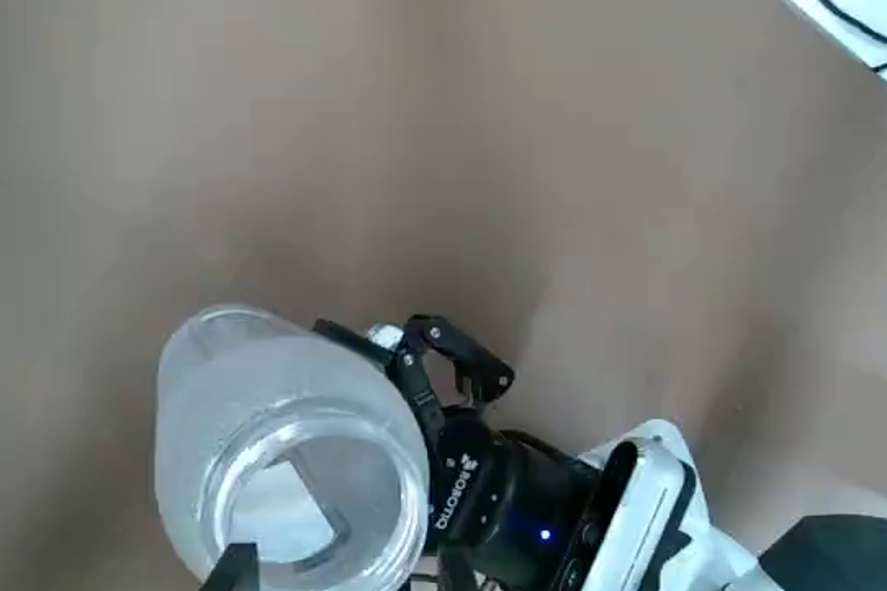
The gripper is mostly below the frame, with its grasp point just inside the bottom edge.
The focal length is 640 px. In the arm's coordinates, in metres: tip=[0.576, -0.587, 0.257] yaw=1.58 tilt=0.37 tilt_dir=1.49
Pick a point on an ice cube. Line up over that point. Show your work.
Ice cube: pixel (287, 513)
Going straight down, the gripper lands at: (318, 526)
Error right in the picture ≈ -0.009 m
Error up in the picture ≈ 0.004 m
Picture right, in the arm's axes = (cos(yaw), sin(yaw)) = (cos(1.58), sin(1.58)) = (-0.009, 1.000)
Picture up, in the arm's axes = (-sin(yaw), cos(yaw)) = (-1.000, -0.009)
Move = error right * picture right + error up * picture up = -0.009 * (-0.009, 1.000) + 0.004 * (-1.000, -0.009) = (-0.004, -0.009) m
New position = tip + move = (0.576, -0.587) + (-0.004, -0.009) = (0.572, -0.596) m
Length of the move = sqrt((-0.004)^2 + (-0.009)^2) = 0.010 m
Lined up before moving (within 0.02 m)? 0.010 < 0.02, so yes
